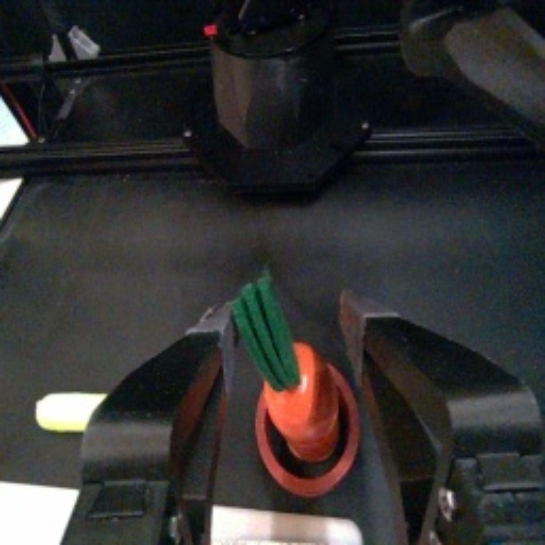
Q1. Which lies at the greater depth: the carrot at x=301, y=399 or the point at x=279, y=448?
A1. The point at x=279, y=448.

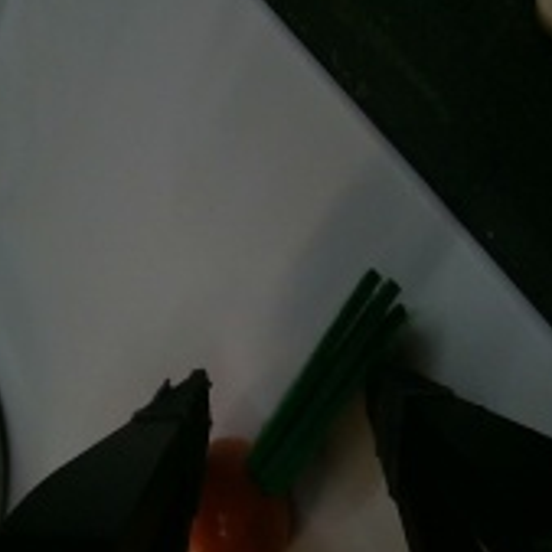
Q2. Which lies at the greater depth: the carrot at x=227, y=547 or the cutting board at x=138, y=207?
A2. The cutting board.

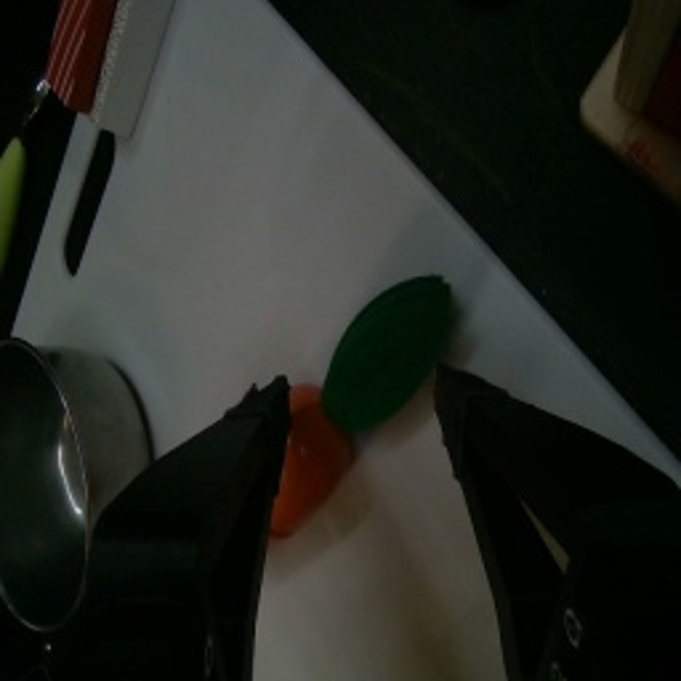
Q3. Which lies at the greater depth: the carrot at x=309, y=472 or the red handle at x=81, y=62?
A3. The red handle.

